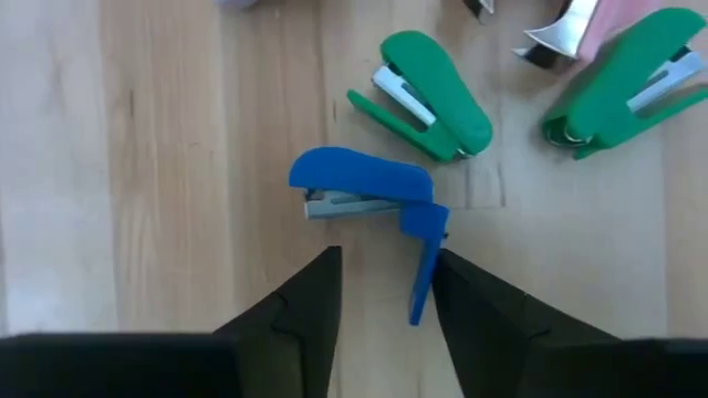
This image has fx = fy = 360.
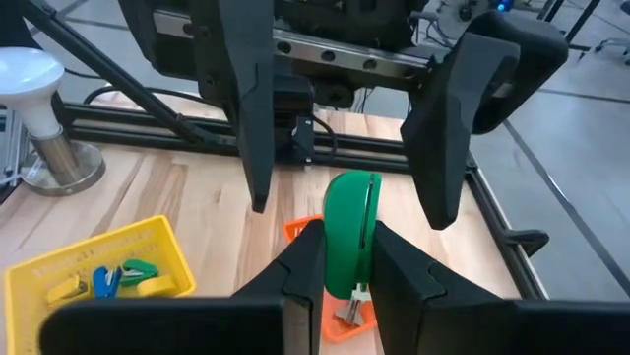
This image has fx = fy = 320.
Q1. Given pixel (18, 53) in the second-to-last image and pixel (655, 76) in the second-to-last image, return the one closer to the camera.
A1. pixel (655, 76) in the second-to-last image

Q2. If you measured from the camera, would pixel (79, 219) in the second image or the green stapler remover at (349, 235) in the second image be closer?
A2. green stapler remover at (349, 235) in the second image

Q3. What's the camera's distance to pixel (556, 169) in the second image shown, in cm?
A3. 221.5

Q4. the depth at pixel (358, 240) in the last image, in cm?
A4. 9.5

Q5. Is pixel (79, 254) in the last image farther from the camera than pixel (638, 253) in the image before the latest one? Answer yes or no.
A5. yes

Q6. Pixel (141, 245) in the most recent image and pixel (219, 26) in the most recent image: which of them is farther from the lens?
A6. pixel (141, 245) in the most recent image

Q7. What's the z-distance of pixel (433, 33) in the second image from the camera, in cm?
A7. 350.4

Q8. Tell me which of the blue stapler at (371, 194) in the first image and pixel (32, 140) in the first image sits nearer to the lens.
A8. blue stapler at (371, 194) in the first image

